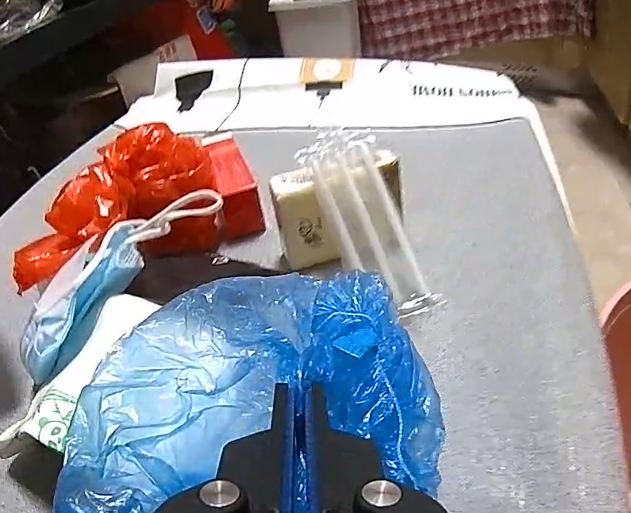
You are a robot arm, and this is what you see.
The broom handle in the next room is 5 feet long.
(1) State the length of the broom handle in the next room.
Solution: 5 feet
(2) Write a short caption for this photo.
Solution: A gripper reaches for a blue plastic bag on a cluttered grey surface.
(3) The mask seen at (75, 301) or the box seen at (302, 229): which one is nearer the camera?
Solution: mask
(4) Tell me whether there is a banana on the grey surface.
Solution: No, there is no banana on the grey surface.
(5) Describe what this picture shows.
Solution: A gripper is over a crumpled blue plastic bag on a grey surface, with red plastic, face masks, a red box, a cream-colored pack and a clear plastic package nearby.
